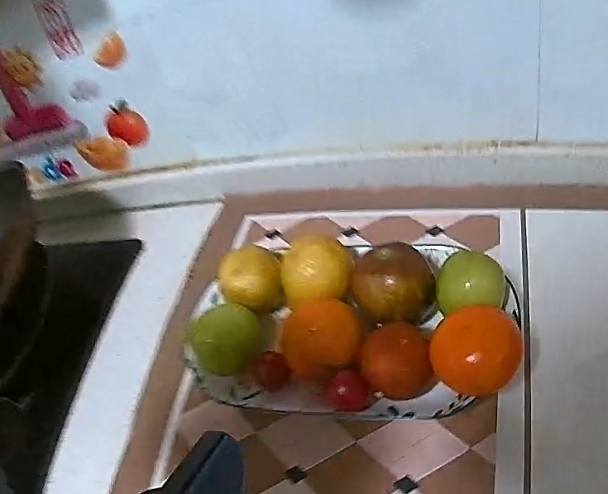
### What is the distance between the camera and the black stove @ (x=69, y=328), in centimetres?
about 52.7 cm

### Check if the point at (x=501, y=130) is closer to camera than the dark tomato @ (x=394, y=282).
nope

### How far is the green apple @ (x=471, y=282) from where the picture was taken, in centimetres?
about 34.2 cm

### Determine the additional camera distance of the desk @ (x=181, y=228) over the red tomato @ (x=398, y=361). [centimetres]
about 26.2 cm

### How far back from the lens is the point at (x=247, y=2), in centimetres?
about 41.7 cm

### What distance is the point at (x=599, y=323) from the camera at, in centimetres?
about 34.7 cm

### What is the distance between the red tomato @ (x=398, y=361) and the desk @ (x=181, y=228), measured point to point, in centimetres?
about 34.5 cm

